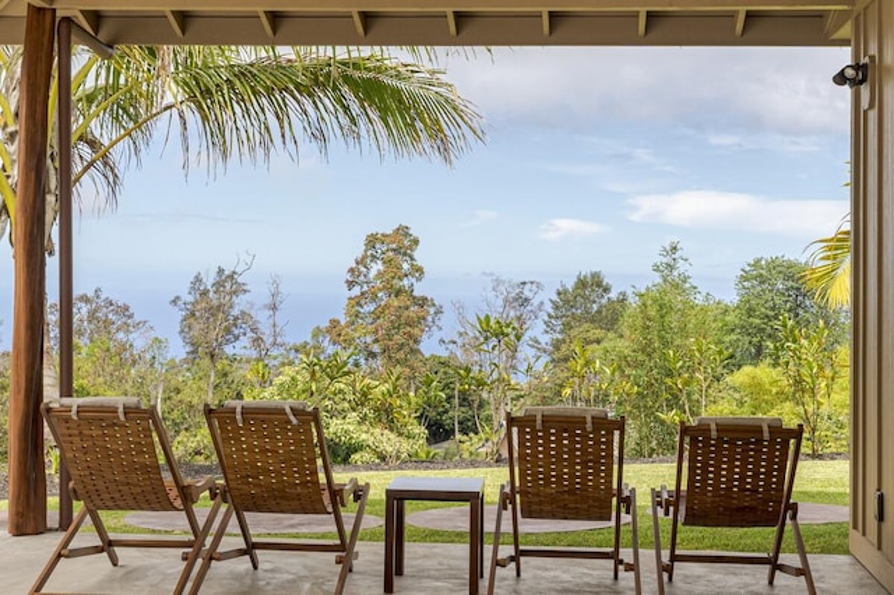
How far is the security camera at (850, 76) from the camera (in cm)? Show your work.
Edges: (831, 79), (868, 73)
Actual span ≈ 20.6 cm
Span in pixels = √((868 − 831)² + (79 − 73)²) = 37 px
Focal length ≈ 1050 px
Distance = focal length × actual span / span in pixels = 1050 × 20.6 / 37 = 584.6 cm
